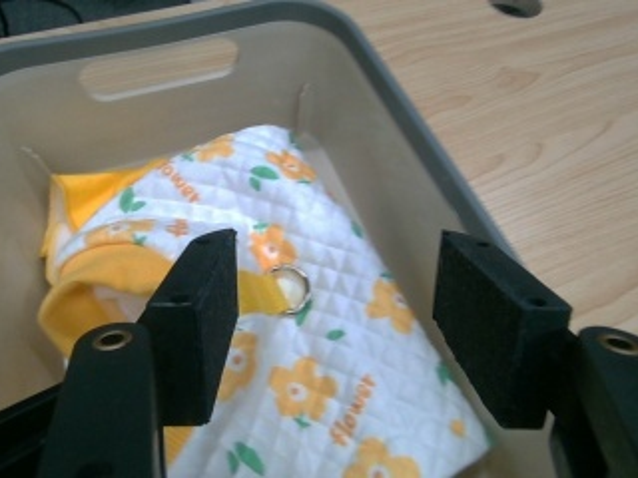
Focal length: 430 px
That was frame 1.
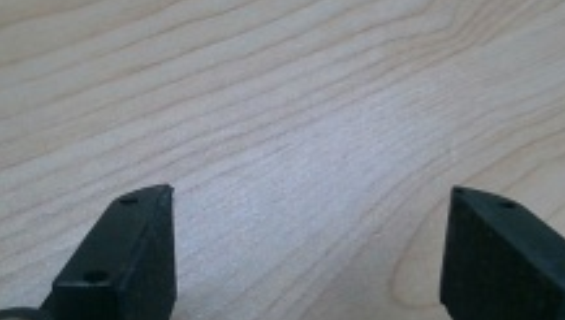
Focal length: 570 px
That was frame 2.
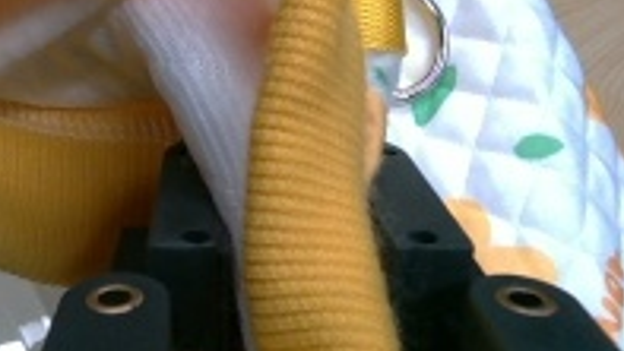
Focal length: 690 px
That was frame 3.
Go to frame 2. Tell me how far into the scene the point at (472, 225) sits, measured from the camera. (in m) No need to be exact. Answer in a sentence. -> From where the picture was taken, the point at (472, 225) is about 0.09 m away.
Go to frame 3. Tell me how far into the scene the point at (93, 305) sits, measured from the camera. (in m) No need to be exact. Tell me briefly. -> The depth at the point at (93, 305) is 0.07 m.
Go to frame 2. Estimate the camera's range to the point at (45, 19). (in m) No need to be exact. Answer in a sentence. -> From where the picture was taken, the point at (45, 19) is about 0.15 m away.
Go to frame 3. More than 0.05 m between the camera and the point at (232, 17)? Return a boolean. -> true
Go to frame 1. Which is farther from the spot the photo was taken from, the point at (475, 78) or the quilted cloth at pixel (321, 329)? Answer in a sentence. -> Of the point at (475, 78) and the quilted cloth at pixel (321, 329), the more remote from the camera is the point at (475, 78).
